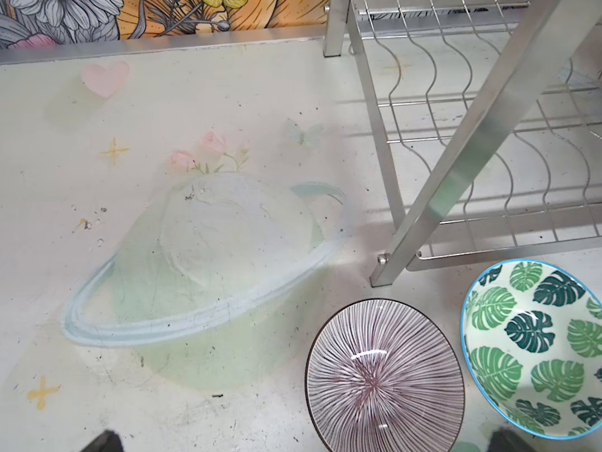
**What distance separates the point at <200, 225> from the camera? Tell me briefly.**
It's roughly 36.5 cm from the lens.

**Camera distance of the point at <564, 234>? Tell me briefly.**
Depth: 37.3 cm.

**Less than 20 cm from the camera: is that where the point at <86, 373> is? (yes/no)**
No.

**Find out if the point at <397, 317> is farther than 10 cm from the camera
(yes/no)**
Yes.

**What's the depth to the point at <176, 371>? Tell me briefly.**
31.3 cm or so.

